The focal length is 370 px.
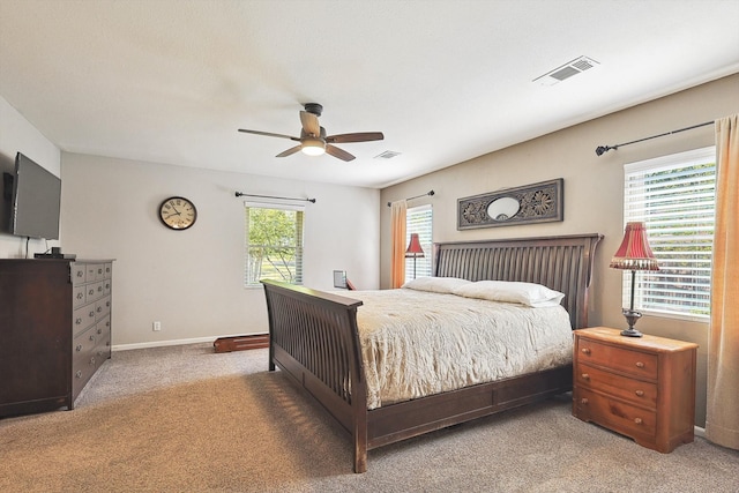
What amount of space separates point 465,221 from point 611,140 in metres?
1.86

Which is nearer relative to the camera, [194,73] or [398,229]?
[194,73]

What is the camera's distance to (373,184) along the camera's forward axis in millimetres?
6355

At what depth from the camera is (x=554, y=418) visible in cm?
282

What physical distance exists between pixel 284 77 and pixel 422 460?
106 inches

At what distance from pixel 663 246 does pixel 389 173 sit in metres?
3.55

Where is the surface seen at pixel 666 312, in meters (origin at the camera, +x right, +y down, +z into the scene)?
(2.28, 0.50, 2.82)

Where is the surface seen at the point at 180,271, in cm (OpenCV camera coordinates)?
(-263, 35, 512)

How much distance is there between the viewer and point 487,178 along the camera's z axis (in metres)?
4.50

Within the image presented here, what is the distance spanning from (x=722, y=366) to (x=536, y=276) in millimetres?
1507

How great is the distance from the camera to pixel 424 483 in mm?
2008

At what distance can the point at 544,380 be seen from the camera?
9.62ft

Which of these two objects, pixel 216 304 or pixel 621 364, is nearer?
pixel 621 364

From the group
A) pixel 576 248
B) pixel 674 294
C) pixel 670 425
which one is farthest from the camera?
pixel 576 248

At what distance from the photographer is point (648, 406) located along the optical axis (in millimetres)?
2391

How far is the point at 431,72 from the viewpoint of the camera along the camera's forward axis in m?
2.55

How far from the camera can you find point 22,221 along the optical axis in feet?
10.3

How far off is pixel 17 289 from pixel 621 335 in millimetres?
4544

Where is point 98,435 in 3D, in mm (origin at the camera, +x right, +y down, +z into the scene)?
(-1849, 1293, 2510)

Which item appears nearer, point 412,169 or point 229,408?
point 229,408

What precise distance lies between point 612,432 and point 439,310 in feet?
4.79

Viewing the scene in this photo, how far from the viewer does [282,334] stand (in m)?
3.63

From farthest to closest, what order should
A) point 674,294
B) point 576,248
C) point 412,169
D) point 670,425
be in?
point 412,169
point 576,248
point 674,294
point 670,425
